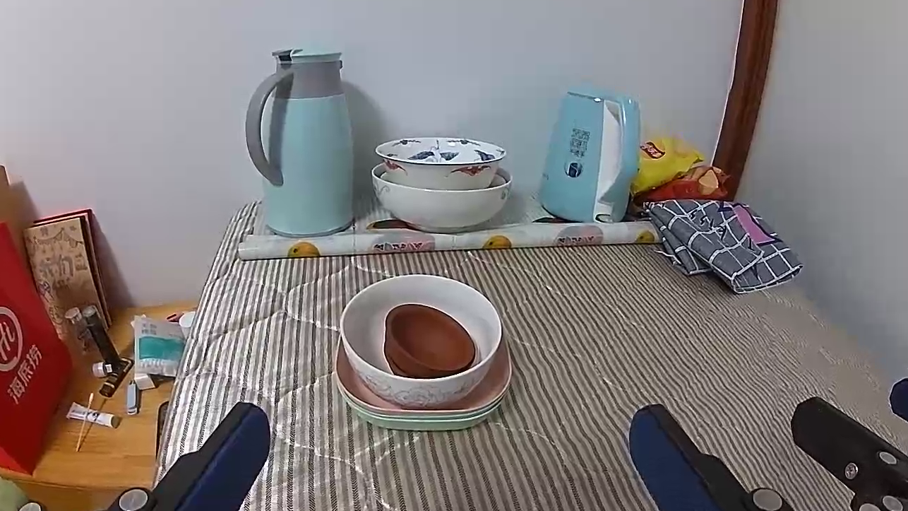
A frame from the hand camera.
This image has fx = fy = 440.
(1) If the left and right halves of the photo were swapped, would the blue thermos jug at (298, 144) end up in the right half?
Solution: yes
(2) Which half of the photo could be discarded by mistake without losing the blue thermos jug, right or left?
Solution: right
